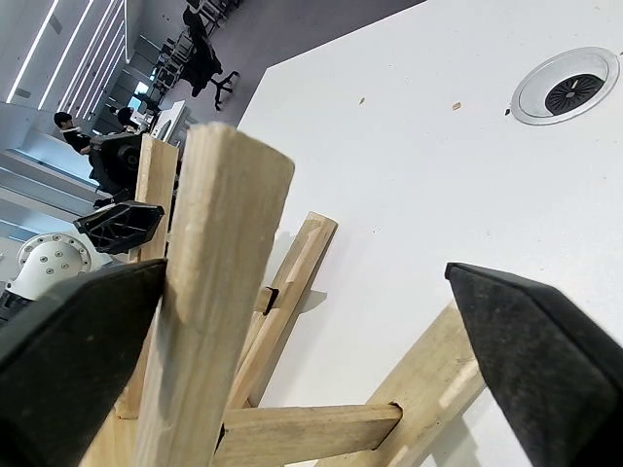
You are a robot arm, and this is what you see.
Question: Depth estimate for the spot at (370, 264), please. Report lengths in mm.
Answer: 265 mm

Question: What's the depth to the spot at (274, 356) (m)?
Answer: 0.313 m

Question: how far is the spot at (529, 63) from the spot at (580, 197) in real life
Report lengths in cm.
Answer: 12.3 cm

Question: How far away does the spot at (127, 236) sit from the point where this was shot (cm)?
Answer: 28.3 cm

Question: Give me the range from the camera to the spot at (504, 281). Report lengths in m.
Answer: 0.072 m

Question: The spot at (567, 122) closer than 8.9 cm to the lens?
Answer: no

